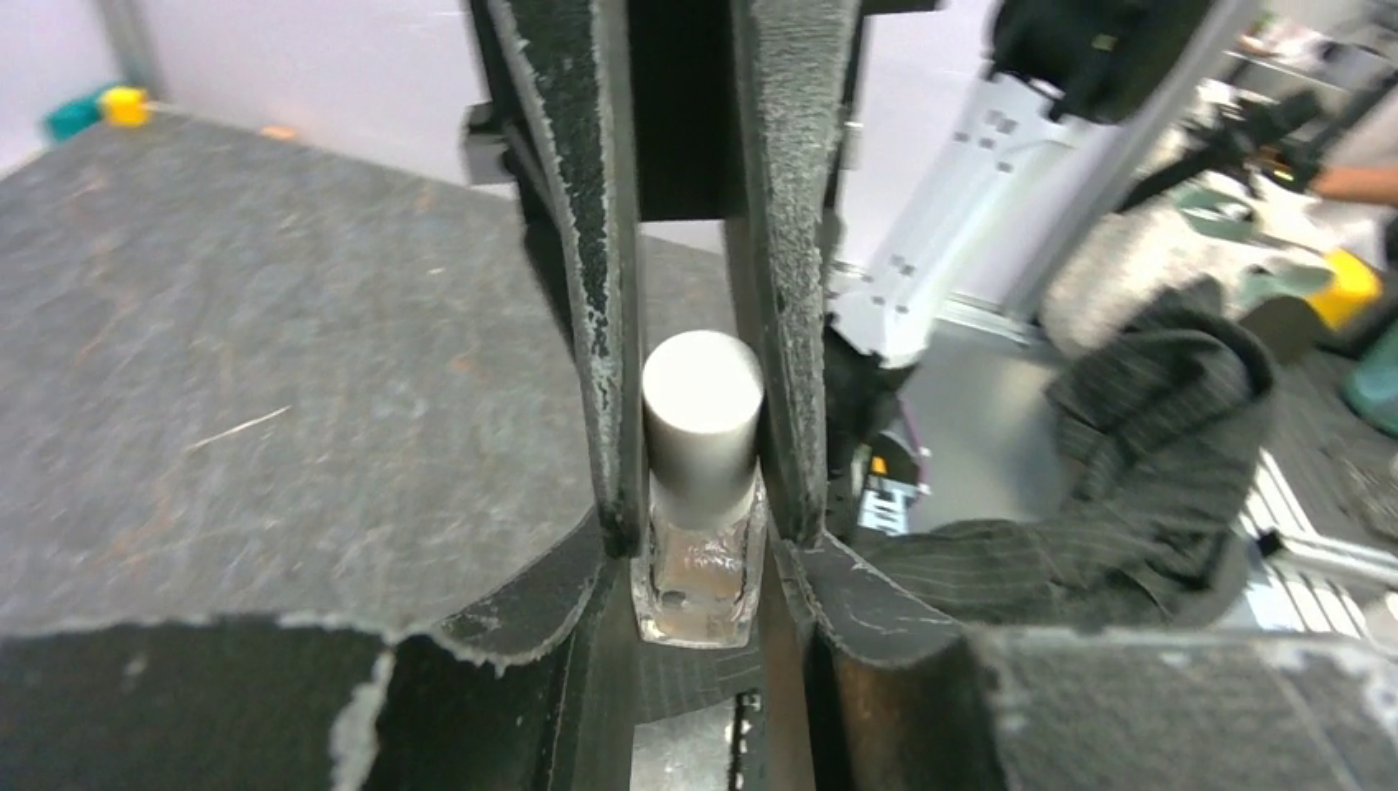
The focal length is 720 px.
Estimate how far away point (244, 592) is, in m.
0.442
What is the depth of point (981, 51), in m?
0.662
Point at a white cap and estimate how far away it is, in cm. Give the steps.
Location: (701, 378)
Edges: (647, 429), (755, 429)
Size in the image = 755 − 647 = 108 px
Real size ≈ 1.4 cm
Depth = focal length × real size ÷ size in the image = 720 × 1.4 ÷ 108 = 9.3 cm
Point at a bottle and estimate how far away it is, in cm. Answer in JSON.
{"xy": [696, 567], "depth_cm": 11.8}
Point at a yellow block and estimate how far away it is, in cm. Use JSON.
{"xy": [124, 99], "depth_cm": 70.3}
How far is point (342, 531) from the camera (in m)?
0.485
